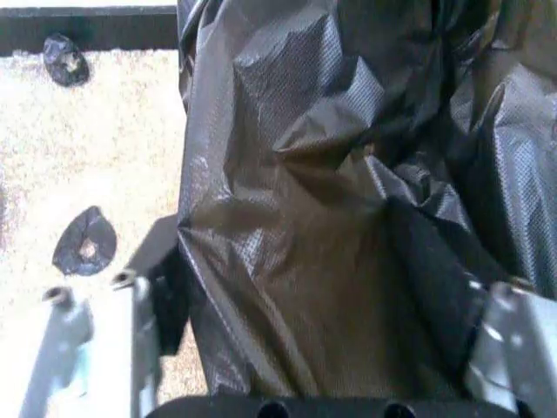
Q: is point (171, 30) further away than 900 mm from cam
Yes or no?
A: no
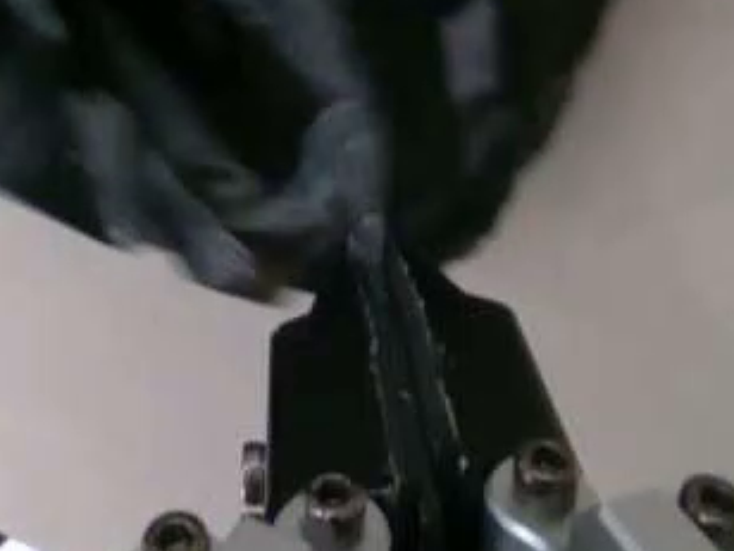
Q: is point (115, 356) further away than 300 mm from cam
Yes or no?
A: yes
